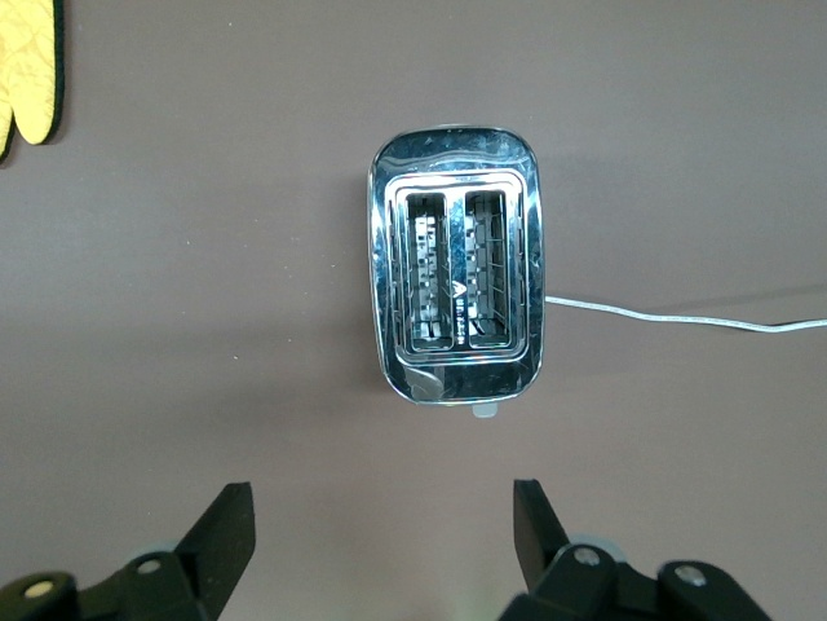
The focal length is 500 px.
1. Across and up/down, how far is the toaster at (458, 298) from where the TCP is pointing in meters? Tell me briefly.
Adjust 0.051 m right and 0.039 m up.
2. how far is the toaster at (458, 298) in front of gripper along the direction its pointing
I need it in meters. Tell me briefly.
Approx. 0.292 m.
